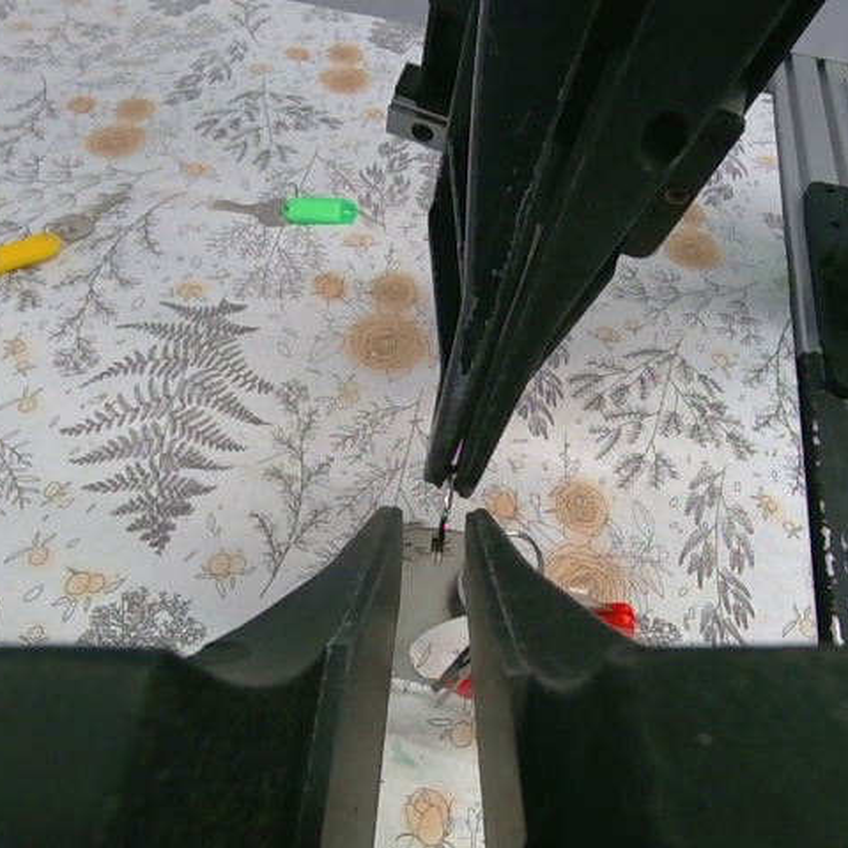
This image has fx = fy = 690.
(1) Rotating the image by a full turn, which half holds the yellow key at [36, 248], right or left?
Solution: left
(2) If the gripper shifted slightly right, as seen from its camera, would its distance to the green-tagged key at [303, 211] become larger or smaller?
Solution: larger
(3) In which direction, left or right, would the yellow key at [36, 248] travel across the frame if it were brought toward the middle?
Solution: right
